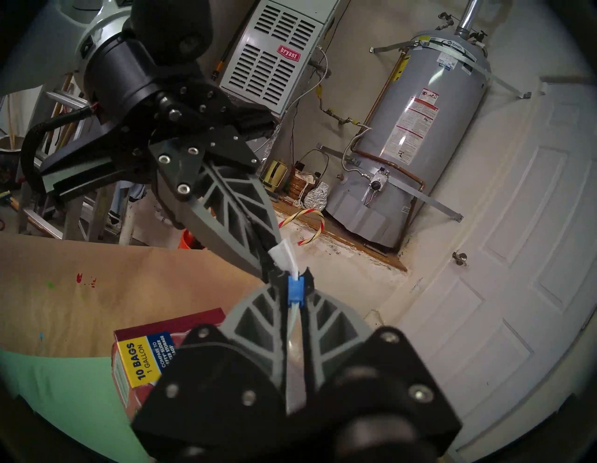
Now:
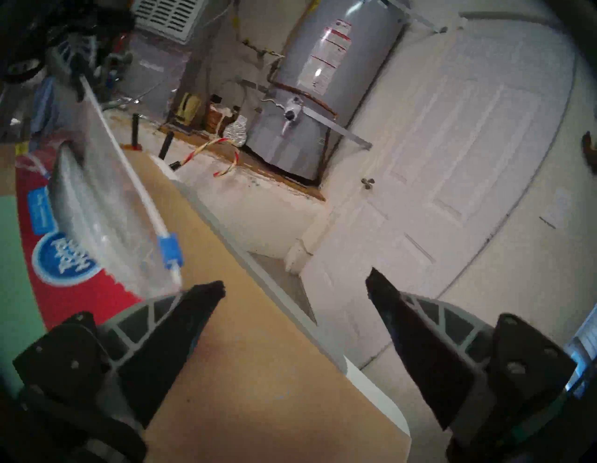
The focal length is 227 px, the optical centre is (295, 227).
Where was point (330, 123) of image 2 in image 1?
[417, 193]
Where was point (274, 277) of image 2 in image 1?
hidden
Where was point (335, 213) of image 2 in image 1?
[419, 286]
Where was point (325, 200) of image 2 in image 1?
[407, 271]
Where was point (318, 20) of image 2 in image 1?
[403, 89]
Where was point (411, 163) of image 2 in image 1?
[510, 240]
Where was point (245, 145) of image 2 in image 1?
[325, 211]
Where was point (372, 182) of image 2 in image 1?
[464, 257]
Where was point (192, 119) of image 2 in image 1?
[278, 185]
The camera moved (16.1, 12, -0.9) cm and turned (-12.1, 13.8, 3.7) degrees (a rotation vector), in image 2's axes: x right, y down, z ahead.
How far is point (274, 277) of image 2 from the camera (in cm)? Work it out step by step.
In image 1: hidden, so can't triangulate
Estimated depth ≈ 159.8 cm
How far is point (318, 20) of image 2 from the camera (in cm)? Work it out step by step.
In image 1: (403, 89)
Lens distortion: too large to triangulate
Estimated depth ≈ 121.2 cm
